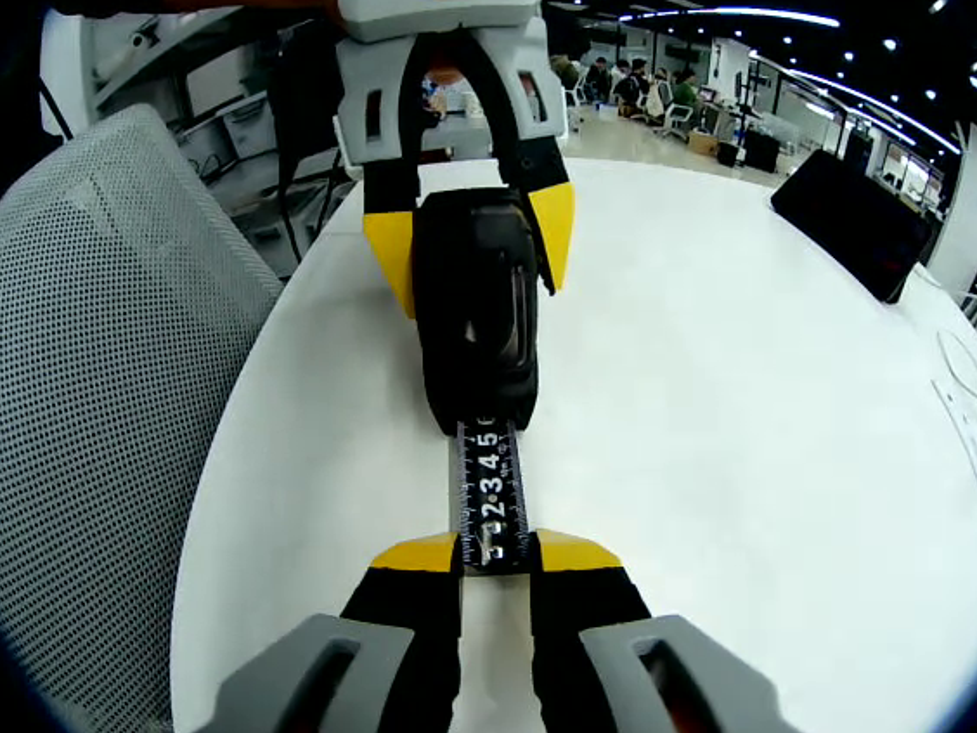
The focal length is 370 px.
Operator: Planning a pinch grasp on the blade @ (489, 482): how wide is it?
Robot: 2.3 cm or so.
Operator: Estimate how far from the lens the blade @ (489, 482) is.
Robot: Its depth is about 13.0 cm.
